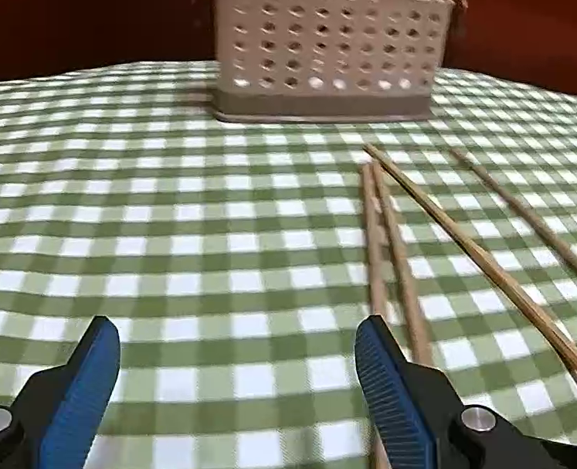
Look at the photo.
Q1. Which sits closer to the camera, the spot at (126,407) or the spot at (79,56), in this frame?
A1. The spot at (126,407).

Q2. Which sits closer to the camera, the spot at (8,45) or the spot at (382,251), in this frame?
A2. The spot at (382,251).

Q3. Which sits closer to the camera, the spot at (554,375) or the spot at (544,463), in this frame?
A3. The spot at (544,463).

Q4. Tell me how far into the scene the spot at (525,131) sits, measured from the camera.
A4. About 40.3 cm.

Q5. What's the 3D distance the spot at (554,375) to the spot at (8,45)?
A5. About 91.1 cm.

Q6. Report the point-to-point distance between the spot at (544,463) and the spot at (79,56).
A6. About 100.1 cm.

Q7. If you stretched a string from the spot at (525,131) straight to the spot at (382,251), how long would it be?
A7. About 25.5 cm.

